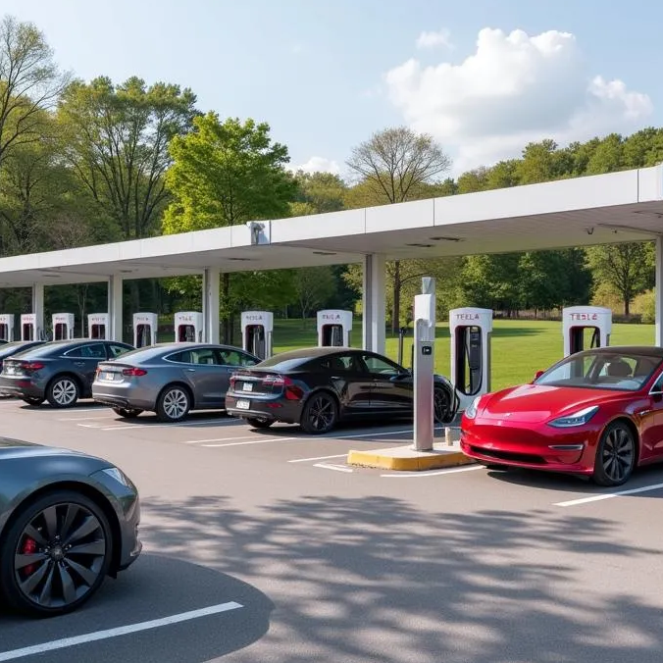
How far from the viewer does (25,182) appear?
49.7 meters

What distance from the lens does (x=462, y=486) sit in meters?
8.96

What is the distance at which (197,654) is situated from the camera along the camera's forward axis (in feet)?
14.2

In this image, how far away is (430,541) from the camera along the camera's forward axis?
260 inches

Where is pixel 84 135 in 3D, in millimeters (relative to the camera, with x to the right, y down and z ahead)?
(-14965, -11879, 53966)

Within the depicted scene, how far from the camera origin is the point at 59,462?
497cm

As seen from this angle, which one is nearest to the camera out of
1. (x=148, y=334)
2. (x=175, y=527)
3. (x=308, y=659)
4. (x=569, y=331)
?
(x=308, y=659)

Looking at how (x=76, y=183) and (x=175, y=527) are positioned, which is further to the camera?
(x=76, y=183)

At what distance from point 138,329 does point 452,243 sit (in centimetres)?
1127

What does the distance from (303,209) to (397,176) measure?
1927 cm

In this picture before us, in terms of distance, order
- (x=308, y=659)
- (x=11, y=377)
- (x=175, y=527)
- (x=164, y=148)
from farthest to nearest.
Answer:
(x=164, y=148) > (x=11, y=377) > (x=175, y=527) > (x=308, y=659)

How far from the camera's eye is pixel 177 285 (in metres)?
42.7

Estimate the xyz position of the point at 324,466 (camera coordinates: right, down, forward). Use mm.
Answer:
(-85, 1550, 10293)

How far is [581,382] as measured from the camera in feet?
32.9

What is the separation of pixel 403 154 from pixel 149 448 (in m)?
35.0

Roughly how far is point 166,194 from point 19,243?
11.3m

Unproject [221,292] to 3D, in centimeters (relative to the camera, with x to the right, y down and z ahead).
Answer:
(-485, -171, 3922)

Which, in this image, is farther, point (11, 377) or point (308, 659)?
point (11, 377)

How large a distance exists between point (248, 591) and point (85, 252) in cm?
2080

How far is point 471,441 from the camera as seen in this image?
9.44m

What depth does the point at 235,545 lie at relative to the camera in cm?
644

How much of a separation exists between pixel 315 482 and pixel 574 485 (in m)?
2.62

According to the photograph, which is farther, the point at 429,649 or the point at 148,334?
the point at 148,334
